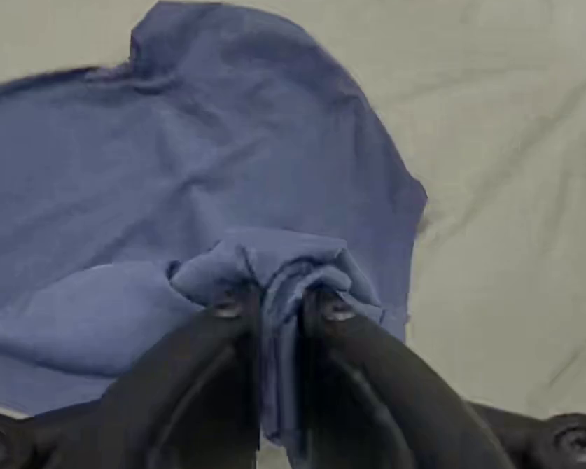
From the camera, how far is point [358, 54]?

Approx. 36.2cm

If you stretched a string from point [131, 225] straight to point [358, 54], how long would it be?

Approx. 26.6cm

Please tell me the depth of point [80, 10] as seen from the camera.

Approx. 45.0cm

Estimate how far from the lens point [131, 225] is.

Approx. 28.3cm

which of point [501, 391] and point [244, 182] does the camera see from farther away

Point [244, 182]

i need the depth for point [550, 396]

Approx. 21.1cm

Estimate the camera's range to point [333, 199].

Approx. 27.4cm

